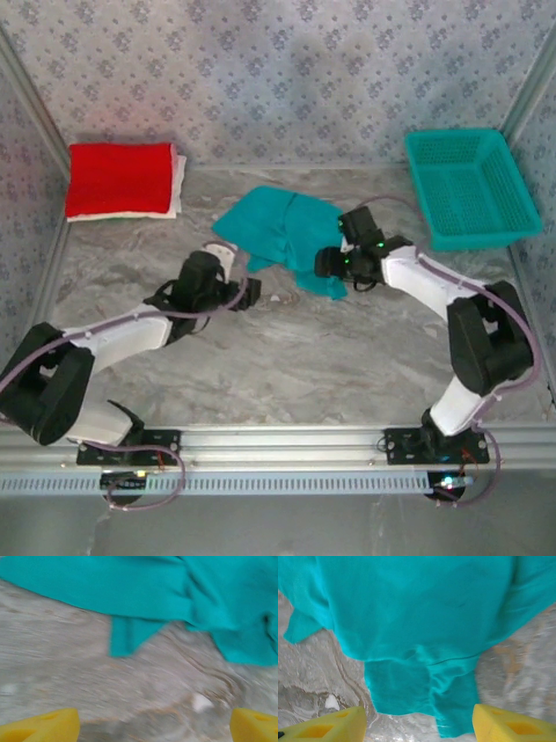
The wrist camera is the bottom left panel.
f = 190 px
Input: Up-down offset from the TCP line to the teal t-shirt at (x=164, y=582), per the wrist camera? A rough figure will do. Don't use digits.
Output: Up: four centimetres.
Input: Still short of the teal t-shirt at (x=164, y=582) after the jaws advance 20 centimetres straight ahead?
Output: No.
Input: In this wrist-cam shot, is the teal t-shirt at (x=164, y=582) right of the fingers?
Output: Yes.
